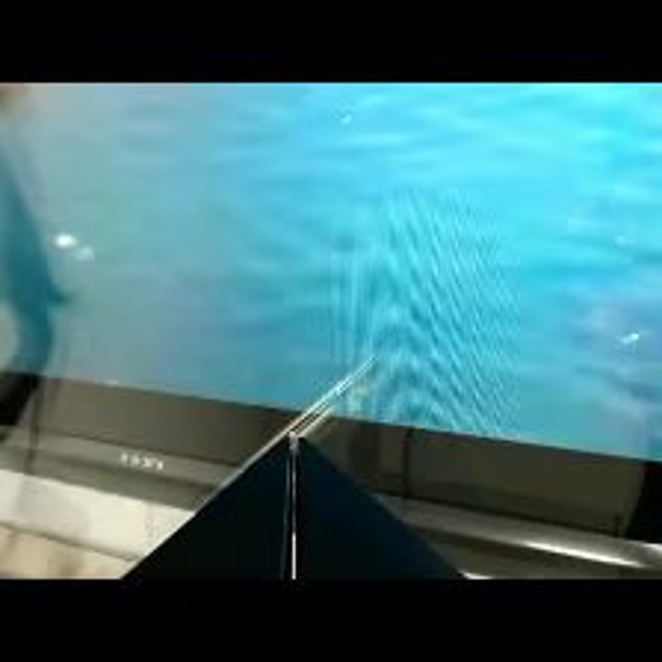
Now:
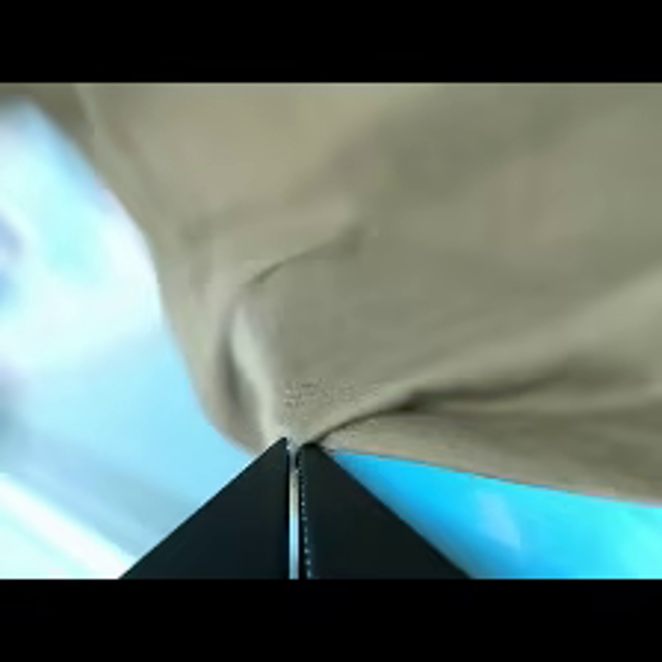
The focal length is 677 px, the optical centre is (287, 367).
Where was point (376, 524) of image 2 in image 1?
on the gripper
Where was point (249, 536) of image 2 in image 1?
on the gripper
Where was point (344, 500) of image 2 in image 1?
on the gripper
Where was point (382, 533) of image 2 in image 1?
on the gripper
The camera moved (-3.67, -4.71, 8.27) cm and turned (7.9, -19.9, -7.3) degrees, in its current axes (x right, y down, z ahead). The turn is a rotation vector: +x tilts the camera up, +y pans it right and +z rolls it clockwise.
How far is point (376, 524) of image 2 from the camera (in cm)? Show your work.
Same point in image 1: it moves with the camera, so can't triangulate
Depth ≈ 13.9 cm
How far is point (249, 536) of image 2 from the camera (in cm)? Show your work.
Same point in image 1: it moves with the camera, so can't triangulate
Depth ≈ 13.3 cm
